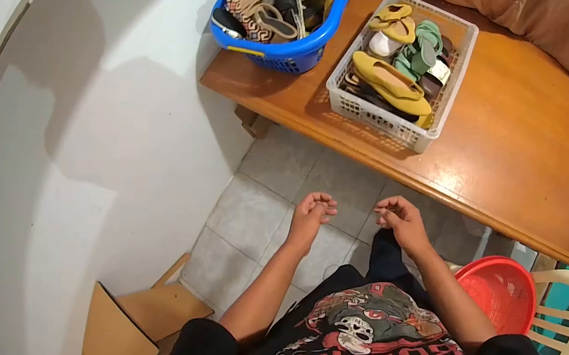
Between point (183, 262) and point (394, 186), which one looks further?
point (183, 262)

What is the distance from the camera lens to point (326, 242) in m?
1.452

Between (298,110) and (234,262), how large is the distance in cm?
107.7

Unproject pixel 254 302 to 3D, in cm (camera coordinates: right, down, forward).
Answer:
(-6.1, 22.2, 45.9)

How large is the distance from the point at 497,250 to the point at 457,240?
1.035 feet

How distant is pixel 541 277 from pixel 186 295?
176.3cm

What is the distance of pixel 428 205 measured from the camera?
1.349 m

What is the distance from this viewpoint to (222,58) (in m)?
0.960

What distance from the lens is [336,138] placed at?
0.792 meters

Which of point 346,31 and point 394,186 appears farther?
point 394,186

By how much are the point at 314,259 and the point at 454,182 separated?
35.71 inches

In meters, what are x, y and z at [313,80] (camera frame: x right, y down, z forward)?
(0.086, -0.308, 0.847)

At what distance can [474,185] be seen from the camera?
0.663 m

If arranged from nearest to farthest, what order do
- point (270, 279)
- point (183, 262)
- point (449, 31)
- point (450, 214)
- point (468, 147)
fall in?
point (270, 279), point (468, 147), point (449, 31), point (450, 214), point (183, 262)

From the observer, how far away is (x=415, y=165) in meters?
0.719

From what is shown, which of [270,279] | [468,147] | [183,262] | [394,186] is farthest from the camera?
[183,262]

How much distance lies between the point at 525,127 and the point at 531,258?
1030 millimetres

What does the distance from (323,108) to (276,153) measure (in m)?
0.854

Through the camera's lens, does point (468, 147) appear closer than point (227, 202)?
Yes

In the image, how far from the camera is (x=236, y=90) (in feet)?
3.045

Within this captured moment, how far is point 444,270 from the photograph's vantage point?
16.86 inches

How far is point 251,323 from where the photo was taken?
0.435 meters

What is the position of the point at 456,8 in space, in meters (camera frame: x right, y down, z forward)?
(0.650, -0.672, 0.787)
